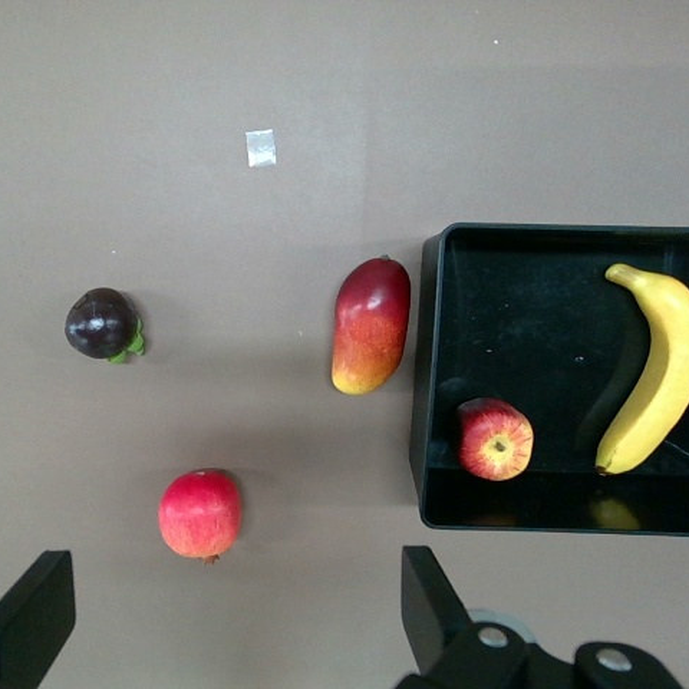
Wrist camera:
Prompt: Planning a pinch grasp: is the pomegranate narrower than the 10 centimeters finger gap? Write 1 for yes and 0 for no.
Response: 1

Prompt: Could you tell me how far apart the box at column 544, row 315 and the pomegranate at column 198, row 514 really are? Reply in plain English.
Response: 35.8 centimeters

